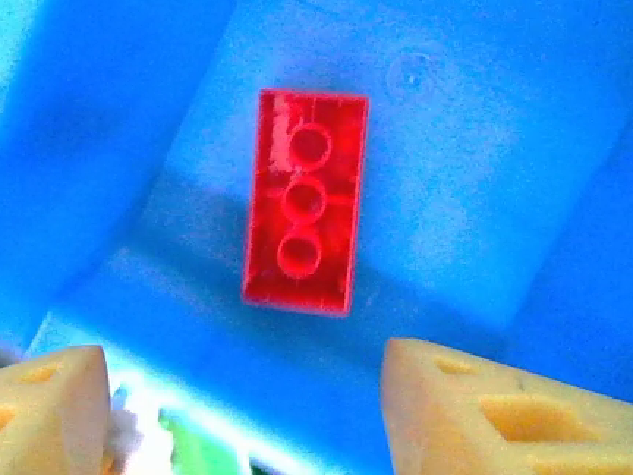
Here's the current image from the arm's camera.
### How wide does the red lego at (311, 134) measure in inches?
1.2

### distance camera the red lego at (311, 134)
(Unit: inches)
6.7

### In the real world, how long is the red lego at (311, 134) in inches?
2.5

